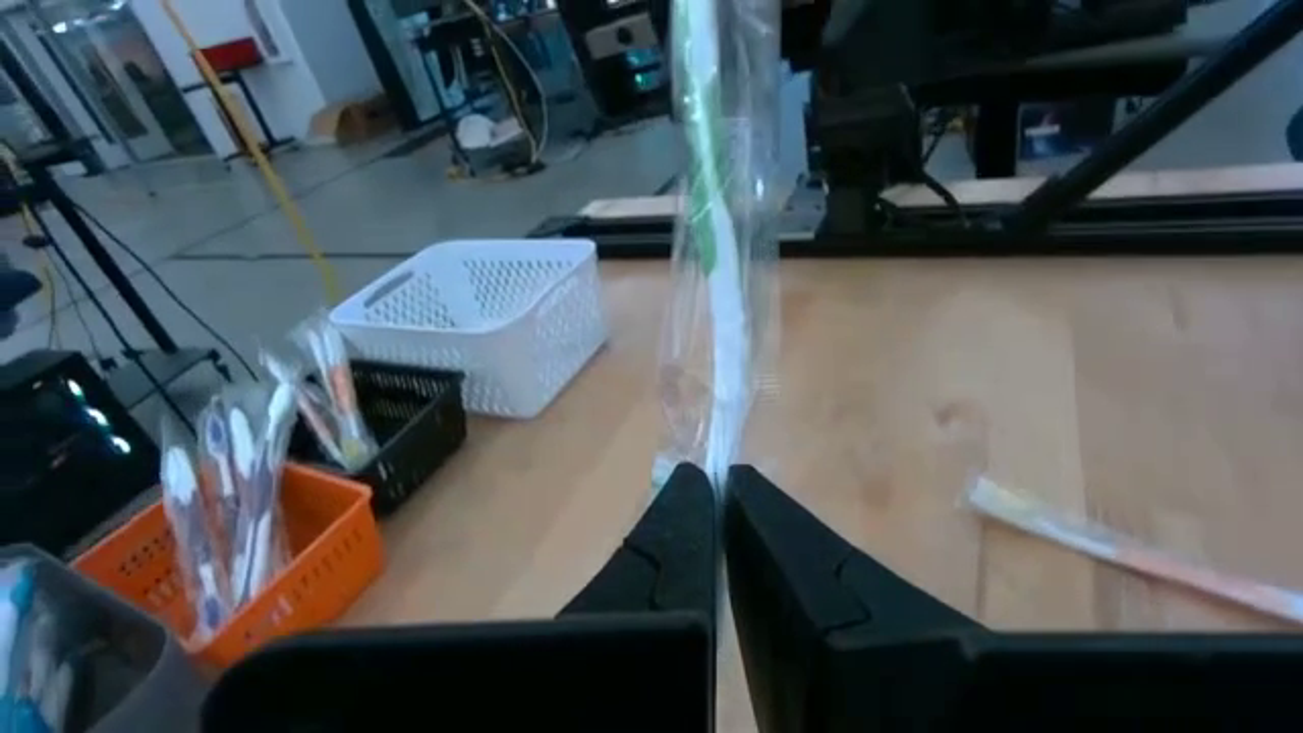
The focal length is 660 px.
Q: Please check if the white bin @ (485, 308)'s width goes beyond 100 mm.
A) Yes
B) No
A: A
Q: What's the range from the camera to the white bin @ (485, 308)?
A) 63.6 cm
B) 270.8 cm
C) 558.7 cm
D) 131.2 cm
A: A
